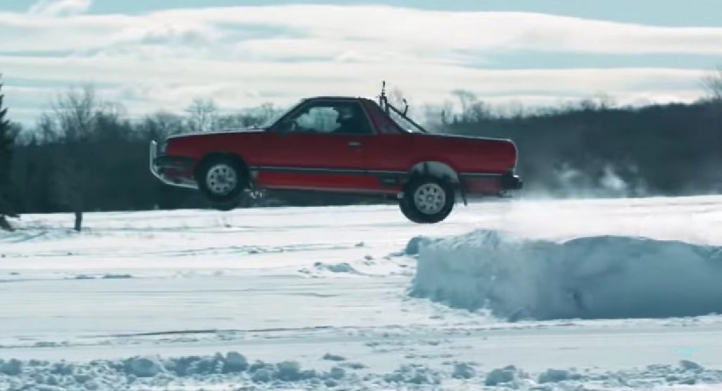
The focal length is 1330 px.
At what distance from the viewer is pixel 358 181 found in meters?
9.12

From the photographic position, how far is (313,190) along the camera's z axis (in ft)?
30.0

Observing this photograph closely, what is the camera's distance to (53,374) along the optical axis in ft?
94.5

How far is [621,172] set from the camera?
12445 mm

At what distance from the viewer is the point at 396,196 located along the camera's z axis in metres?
9.38

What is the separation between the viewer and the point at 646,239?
44.0 metres

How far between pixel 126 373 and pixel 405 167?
71.0ft

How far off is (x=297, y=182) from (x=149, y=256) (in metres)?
64.7

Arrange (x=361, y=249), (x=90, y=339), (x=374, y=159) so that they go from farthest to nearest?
(x=361, y=249)
(x=90, y=339)
(x=374, y=159)

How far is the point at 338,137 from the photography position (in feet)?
30.3

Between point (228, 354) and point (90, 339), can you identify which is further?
point (90, 339)

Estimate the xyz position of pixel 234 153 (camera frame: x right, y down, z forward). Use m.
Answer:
(-0.93, -0.31, 9.77)

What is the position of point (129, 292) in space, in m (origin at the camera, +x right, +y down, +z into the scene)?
(-9.94, 4.15, 57.31)

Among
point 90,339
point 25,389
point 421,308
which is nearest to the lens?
point 25,389

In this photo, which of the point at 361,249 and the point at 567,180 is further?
the point at 361,249

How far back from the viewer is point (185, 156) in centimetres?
1019

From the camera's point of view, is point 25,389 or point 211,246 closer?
point 25,389

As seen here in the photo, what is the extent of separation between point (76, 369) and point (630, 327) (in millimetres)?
18884

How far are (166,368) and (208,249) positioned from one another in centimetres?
4624

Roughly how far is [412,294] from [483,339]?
17.1 meters

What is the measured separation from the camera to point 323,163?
917 centimetres

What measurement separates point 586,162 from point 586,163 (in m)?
0.08

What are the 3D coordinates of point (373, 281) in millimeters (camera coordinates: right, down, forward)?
(572, 3987, 61875)
